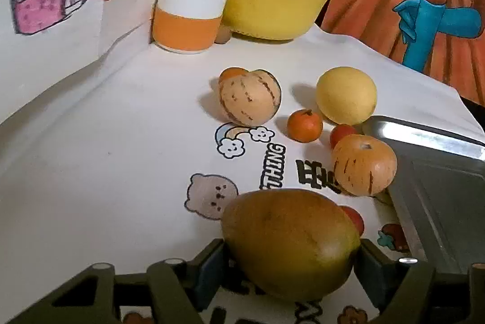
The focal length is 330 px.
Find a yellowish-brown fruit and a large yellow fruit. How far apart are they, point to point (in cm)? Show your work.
Yellowish-brown fruit: at (291, 239), depth ≈ 13.3 cm
Large yellow fruit: at (346, 93), depth ≈ 28.9 cm
Gap in the image plane ≈ 10.6 cm
Depth gap = 28.9 − 13.3 = 15.6 cm
Straight-line distance = √(gap in the image plane² + depth gap²) = √(10.6² + 15.6²) = 18.9 cm
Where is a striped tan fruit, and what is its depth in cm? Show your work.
Pixel: (248, 97)
Edge pixels: (222, 108), (279, 92)
Apparent span = √((279 − 222)² + (108 − 92)²) = 59 px
True span ≈ 4.5 cm
Depth = focal length × true span ÷ apparent span = 330 × 4.5 ÷ 59 = 25.2 cm
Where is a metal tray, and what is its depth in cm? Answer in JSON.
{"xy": [465, 209], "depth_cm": 26.9}
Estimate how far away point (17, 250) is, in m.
0.120
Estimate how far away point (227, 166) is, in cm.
22.3
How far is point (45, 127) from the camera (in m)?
0.183
